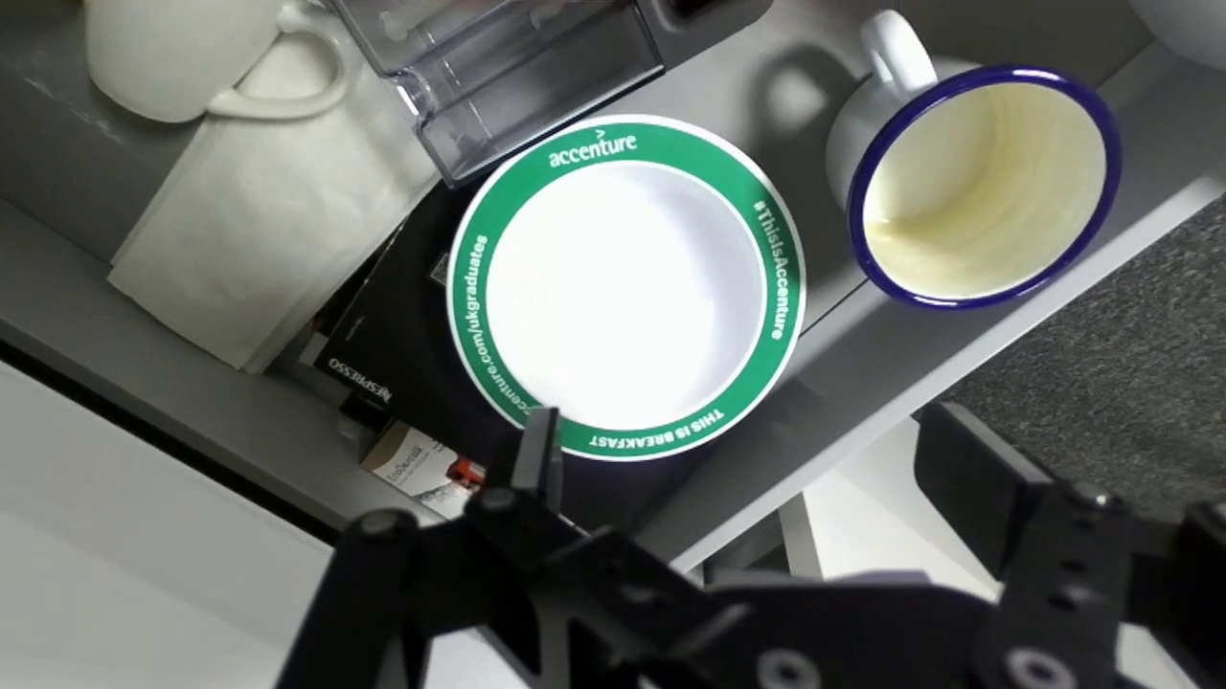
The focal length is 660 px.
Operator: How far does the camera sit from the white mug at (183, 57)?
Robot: The depth is 27cm.
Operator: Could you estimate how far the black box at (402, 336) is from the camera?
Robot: Looks like 35cm.
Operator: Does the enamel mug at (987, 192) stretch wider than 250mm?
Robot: no
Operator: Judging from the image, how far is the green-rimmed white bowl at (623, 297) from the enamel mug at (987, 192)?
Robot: ~17cm
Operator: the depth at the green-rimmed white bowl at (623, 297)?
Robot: The depth is 32cm.
